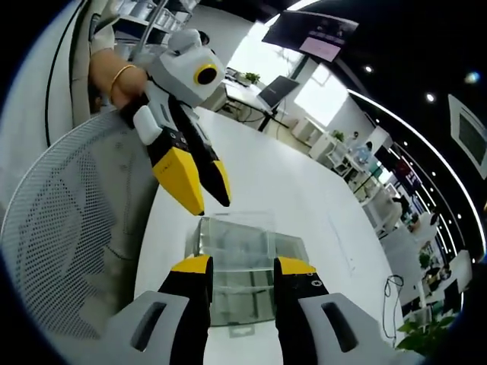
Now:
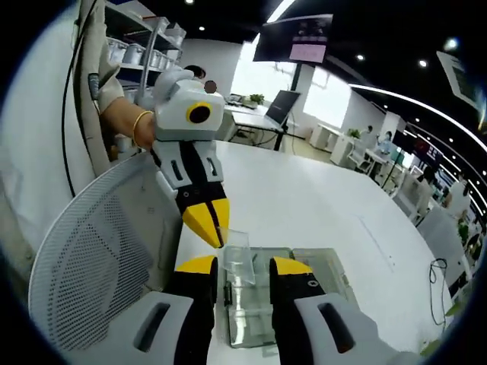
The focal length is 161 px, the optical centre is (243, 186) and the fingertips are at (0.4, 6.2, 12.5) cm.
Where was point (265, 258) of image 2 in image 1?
[240, 235]
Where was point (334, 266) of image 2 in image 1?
[301, 255]
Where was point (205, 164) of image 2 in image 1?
[196, 126]
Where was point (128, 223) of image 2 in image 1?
[99, 179]
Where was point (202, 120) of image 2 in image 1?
[206, 82]
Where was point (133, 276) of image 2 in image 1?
[95, 236]
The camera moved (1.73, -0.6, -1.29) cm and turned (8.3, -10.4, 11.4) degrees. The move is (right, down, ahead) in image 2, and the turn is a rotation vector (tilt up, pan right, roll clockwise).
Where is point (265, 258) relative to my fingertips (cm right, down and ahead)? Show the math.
Same point in image 1: (240, 235)
Lens distortion: too large to triangulate
Estimated depth: about 26.4 cm
Right of the camera: about 3.9 cm
Down from the camera: about 12.7 cm
Offset = (right, down, depth) - fingertips = (3.9, 12.7, 26.4) - (0.4, 6.2, 12.5) = (3.5, 6.5, 13.9) cm
Would closing now pinch that exact spot? no
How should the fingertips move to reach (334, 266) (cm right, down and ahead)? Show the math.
Same point in image 1: (301, 255)
Lens distortion: too large to triangulate
Estimated depth: about 25.5 cm
Right of the camera: about 18.0 cm
Down from the camera: about 16.0 cm
Offset = (right, down, depth) - fingertips = (18.0, 16.0, 25.5) - (0.4, 6.2, 12.5) = (17.6, 9.8, 13.0) cm
Would closing now pinch that exact spot? no
